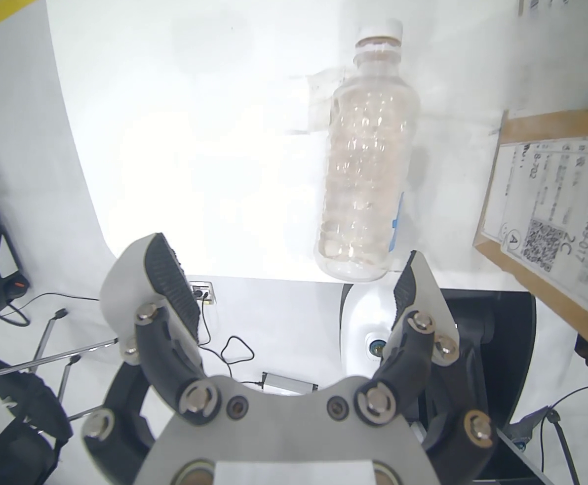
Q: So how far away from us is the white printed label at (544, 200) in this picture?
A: 13.8 cm from the camera.
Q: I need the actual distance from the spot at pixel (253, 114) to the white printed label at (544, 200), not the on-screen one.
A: Looks like 22.6 cm.
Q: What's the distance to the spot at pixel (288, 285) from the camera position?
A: 100.3 cm or so.
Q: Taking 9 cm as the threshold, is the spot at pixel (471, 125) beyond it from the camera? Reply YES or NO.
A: YES
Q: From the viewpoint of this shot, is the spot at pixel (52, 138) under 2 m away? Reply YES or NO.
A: YES
